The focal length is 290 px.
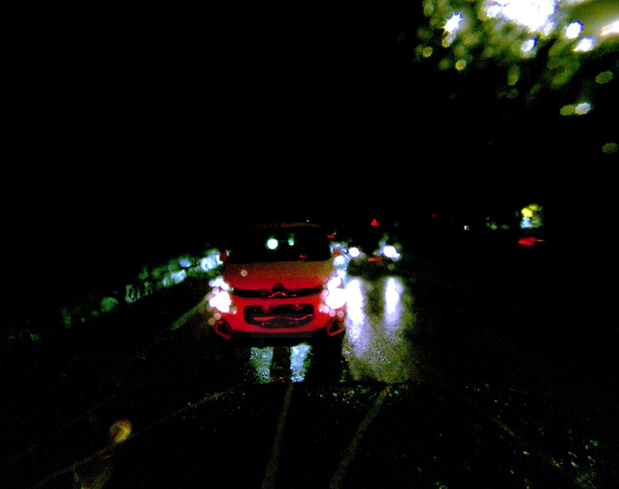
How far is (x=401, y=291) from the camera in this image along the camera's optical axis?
800 cm

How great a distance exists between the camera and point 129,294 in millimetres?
5392

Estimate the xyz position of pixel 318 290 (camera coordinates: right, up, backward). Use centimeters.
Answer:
(11, -57, -368)

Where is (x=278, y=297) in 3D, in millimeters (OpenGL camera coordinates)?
(-372, -642, -3528)

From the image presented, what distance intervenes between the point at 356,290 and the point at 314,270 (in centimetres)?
450

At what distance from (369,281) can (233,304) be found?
8485 millimetres

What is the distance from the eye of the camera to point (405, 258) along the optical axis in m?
17.5

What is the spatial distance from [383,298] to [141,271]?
217 inches

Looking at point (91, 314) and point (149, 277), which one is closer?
point (91, 314)

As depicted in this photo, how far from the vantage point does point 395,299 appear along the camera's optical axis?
721cm

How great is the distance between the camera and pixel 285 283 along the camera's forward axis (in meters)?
3.80

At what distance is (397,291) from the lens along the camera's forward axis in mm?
8114

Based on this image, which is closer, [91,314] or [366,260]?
[91,314]

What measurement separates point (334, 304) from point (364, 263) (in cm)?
787

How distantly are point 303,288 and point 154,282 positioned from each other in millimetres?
4416

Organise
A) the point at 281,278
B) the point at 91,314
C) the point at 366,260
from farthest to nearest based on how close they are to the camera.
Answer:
the point at 366,260 → the point at 91,314 → the point at 281,278

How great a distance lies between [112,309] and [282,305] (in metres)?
3.43

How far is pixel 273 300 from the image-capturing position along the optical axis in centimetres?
346

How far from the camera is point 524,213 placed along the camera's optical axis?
2818 inches

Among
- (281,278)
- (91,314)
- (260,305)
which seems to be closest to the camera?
(260,305)

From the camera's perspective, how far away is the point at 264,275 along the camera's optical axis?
4020mm

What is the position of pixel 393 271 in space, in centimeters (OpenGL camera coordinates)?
(320, -102, -1136)

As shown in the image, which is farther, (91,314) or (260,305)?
(91,314)
